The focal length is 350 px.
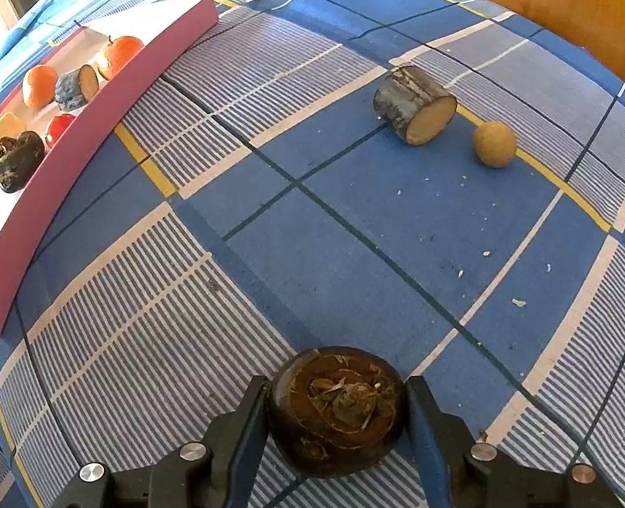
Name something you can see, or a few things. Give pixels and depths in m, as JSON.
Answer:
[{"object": "blue checked cloth", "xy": [345, 211], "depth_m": 0.155}, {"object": "tan round fruit", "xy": [494, 143], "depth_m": 0.153}]

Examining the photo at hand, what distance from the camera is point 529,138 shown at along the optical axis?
6.79 inches

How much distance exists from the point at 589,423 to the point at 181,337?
17.5 centimetres

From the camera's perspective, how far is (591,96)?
0.192 m

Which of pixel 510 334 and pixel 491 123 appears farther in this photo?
pixel 491 123

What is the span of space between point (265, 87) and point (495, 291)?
173mm

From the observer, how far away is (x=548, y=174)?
0.525ft

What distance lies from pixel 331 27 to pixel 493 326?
23.9 cm

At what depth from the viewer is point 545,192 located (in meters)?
0.154

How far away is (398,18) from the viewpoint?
9.46 inches

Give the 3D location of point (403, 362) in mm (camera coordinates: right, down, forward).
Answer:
(34, 40, 123)

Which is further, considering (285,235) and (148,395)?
(285,235)

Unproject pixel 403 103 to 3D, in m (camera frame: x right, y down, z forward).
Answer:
(0.041, -0.072, 0.152)

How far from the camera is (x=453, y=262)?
140 millimetres

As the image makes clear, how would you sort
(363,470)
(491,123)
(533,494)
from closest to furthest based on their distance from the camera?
(533,494) → (363,470) → (491,123)

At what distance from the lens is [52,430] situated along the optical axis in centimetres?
11.2

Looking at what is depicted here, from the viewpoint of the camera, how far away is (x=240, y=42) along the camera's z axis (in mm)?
231

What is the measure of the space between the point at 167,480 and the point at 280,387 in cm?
5.0
